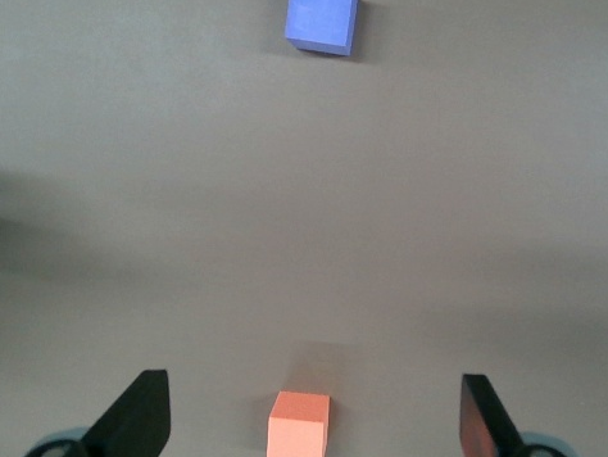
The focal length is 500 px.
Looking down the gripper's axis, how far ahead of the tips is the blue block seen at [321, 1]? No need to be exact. 0.33 meters
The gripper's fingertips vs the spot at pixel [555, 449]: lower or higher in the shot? higher
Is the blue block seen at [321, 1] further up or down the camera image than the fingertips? up
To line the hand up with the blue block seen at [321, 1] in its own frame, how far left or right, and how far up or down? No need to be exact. 0.02 meters to the left / 0.21 meters up
